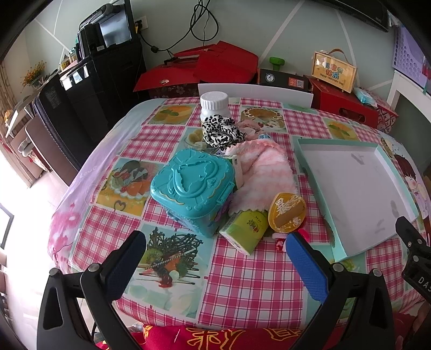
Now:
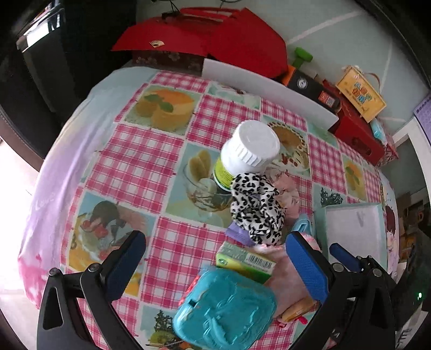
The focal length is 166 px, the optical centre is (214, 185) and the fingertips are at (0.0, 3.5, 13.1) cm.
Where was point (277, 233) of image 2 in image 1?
[235, 140]
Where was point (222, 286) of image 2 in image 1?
[186, 152]
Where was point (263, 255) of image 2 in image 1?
[231, 158]
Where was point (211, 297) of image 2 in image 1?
[177, 158]
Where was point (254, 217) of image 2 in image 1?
[217, 132]
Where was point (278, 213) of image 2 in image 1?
[232, 127]
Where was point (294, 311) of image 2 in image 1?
[273, 202]
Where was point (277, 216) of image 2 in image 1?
[231, 128]
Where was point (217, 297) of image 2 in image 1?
[181, 158]
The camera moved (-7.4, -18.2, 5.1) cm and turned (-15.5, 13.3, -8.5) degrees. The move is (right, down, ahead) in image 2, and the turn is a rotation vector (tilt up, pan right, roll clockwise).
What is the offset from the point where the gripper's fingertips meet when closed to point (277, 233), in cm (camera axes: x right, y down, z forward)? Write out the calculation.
Same point in image 1: (235, 140)
Lens distortion: small
Without the rotation = (235, 140) rotated by (15.5, -13.3, 8.5) degrees = (207, 88)
Parallax in y = 88 - 233 = -145 px
Pixels from centre = 88 - 185 = -97 px
Depth = (focal length · move down - pixels from centre · move ahead) / parallax = (166 · (-18.2) - (-97) · 5.1) / (-145) = (-3021.2 - (-494.7)) / (-145) = -2526.5 / (-145) = 17.4 cm
Right of the camera ≈ 7.1 cm
Down from the camera ≈ 5.5 cm
Offset = (right, down, depth) - fingertips = (7.1, 5.5, 17.4) - (0.0, 3.5, 13.1) = (7.1, 2.0, 4.3) cm
If I closed now, would that point be between the fingertips? no
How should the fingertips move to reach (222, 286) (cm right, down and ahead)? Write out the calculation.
Same point in image 1: (186, 152)
Lens distortion: too large to triangulate
Depth by eye ≈ 11.8 cm
Right of the camera ≈ 0.7 cm
Down from the camera ≈ 8.3 cm
Offset = (right, down, depth) - fingertips = (0.7, 8.3, 11.8) - (0.0, 3.5, 13.1) = (0.7, 4.8, -1.3) cm
If I closed now, would that point be between the fingertips? no
